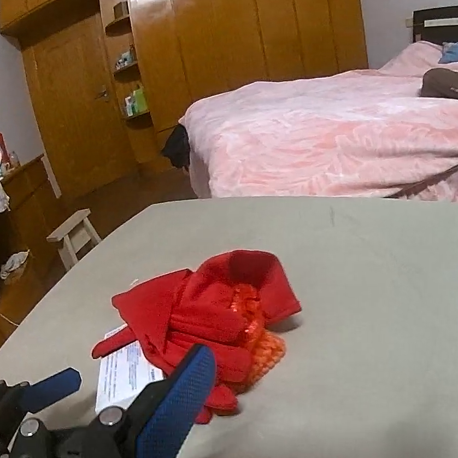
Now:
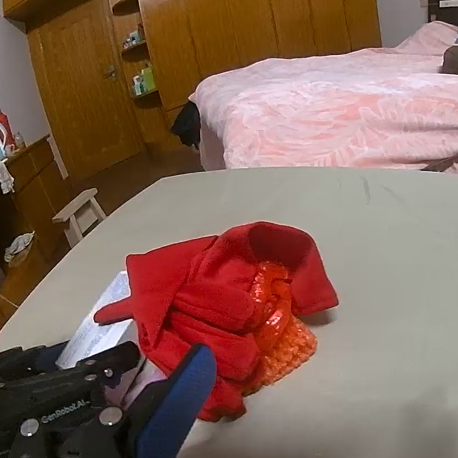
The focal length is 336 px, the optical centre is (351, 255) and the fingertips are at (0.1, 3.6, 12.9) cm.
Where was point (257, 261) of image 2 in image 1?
[233, 284]
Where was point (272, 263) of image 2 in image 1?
[244, 285]
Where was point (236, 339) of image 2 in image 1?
[229, 348]
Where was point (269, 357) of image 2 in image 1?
[250, 360]
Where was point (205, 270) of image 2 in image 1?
[191, 294]
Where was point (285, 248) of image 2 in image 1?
[257, 271]
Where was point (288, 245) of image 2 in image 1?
[259, 268]
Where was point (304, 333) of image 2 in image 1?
[274, 338]
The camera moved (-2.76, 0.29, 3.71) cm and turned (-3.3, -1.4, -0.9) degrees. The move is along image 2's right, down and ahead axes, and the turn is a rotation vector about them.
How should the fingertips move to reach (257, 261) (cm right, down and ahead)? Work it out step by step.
Match in image 1: (233, 284)
Lens distortion: too large to triangulate
Estimated depth ~ 18.6 cm
Right of the camera ~ -5.4 cm
Down from the camera ~ 0.3 cm
Offset = (right, down, depth) - fingertips = (-5.4, 0.3, 18.6) - (0.1, 3.6, 12.9) = (-5.5, -3.3, 5.7) cm
Is that point where the fingertips would close? no
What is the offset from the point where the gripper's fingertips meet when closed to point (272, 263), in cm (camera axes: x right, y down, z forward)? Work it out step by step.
Match in image 1: (244, 285)
Lens distortion: too large to triangulate
Estimated depth ~ 19.0 cm
Right of the camera = (x - centre x) * depth / focal length = (272 - 351) * 19.0 / 336 = -4.5 cm
Down from the camera = (y - centre y) * depth / focal length = (263 - 255) * 19.0 / 336 = 0.5 cm
Offset = (right, down, depth) - fingertips = (-4.5, 0.5, 19.0) - (0.1, 3.6, 12.9) = (-4.6, -3.1, 6.1) cm
Is that point where the fingertips would close? no
